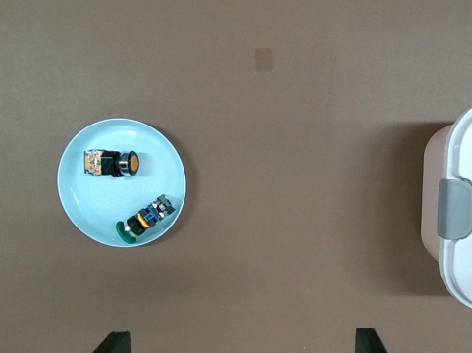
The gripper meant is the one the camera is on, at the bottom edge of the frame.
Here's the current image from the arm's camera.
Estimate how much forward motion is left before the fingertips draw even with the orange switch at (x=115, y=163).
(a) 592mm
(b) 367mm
b

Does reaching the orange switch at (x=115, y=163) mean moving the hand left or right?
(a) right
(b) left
b

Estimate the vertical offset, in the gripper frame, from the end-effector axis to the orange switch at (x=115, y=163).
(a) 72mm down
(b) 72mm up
b

